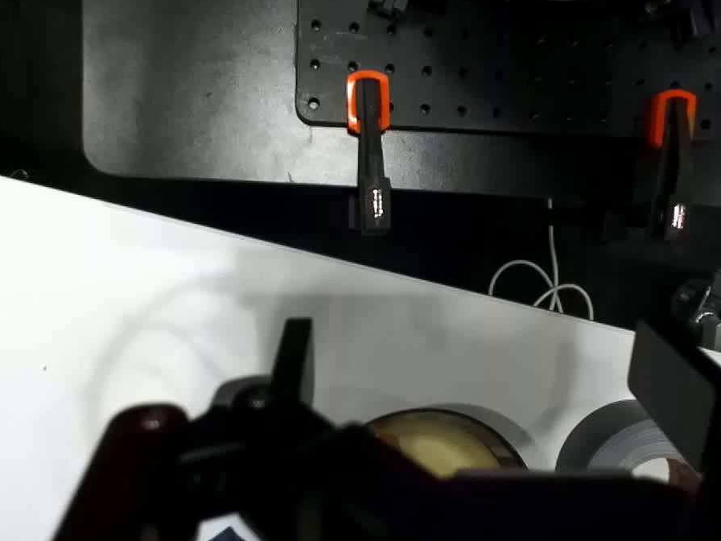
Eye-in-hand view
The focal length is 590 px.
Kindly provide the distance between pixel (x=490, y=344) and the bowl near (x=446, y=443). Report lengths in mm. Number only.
96

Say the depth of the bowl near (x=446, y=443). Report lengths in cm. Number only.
51.9

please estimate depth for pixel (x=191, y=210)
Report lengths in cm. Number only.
116.4

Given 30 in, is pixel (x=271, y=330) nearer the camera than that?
yes

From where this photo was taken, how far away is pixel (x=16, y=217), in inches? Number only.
18.5

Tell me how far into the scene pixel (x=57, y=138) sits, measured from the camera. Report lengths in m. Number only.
1.193

